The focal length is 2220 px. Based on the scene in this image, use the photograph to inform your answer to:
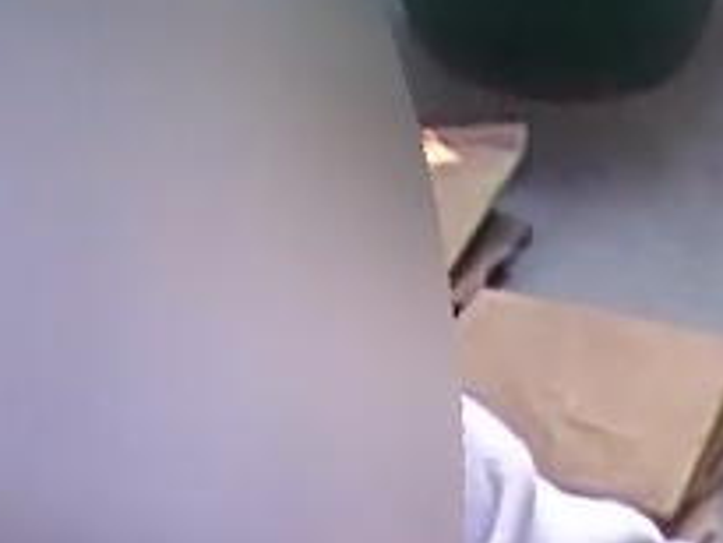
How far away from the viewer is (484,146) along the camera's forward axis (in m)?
1.039

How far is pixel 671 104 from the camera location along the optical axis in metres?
1.086

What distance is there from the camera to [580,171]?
1.117 m

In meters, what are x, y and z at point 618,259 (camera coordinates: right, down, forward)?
(0.129, -0.006, 1.114)

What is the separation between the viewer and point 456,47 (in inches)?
44.31

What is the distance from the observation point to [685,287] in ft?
3.604

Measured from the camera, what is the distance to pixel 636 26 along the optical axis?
3.412ft

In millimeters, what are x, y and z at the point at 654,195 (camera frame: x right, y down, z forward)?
(145, -37, 1096)

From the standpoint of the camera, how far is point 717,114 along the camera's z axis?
3.615 ft

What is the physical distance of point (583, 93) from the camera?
3.613 feet

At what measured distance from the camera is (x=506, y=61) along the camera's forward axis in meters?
1.112
